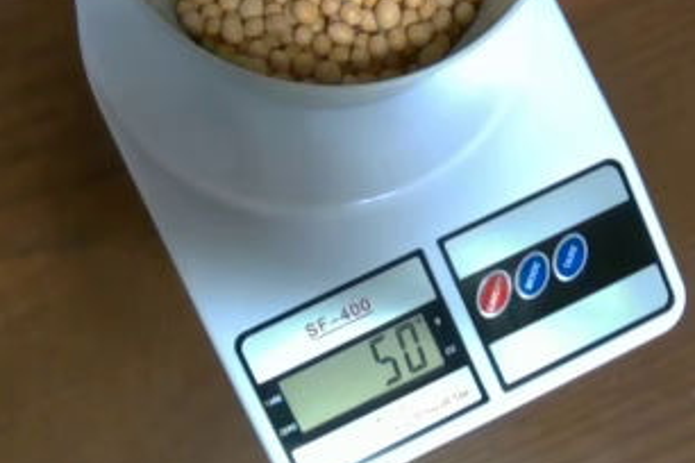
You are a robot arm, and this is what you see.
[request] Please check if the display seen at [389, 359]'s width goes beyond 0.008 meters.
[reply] yes
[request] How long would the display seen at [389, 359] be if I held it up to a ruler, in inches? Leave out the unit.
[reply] 2
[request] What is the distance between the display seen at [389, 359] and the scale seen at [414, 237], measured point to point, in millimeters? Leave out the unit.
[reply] 40
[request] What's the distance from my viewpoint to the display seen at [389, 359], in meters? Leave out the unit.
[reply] 0.24
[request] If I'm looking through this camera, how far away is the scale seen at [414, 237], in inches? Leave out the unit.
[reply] 9
